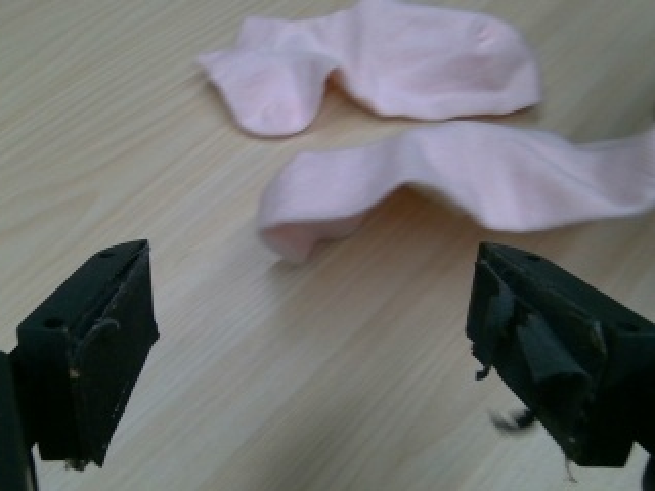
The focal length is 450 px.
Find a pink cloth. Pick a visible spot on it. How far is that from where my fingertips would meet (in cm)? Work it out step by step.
Where the fingertips would meet: pixel (310, 275), depth: about 11.4 cm
Pink cloth: pixel (437, 64), depth: about 22.9 cm
Forward = object depth - fingertip depth = 22.9 - 11.4 = 11.5 cm
Right of the fingertips: about 7.6 cm
Down from the fingertips: about -10.1 cm
Straight-line distance = sqrt(forward^2 + right^2 + down^2) = sqrt(11.5^2 + 7.6^2 + (-10.1)^2) = 17.1 cm
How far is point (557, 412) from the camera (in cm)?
7.2
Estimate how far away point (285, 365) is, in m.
0.164
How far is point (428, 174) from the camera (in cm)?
15.4
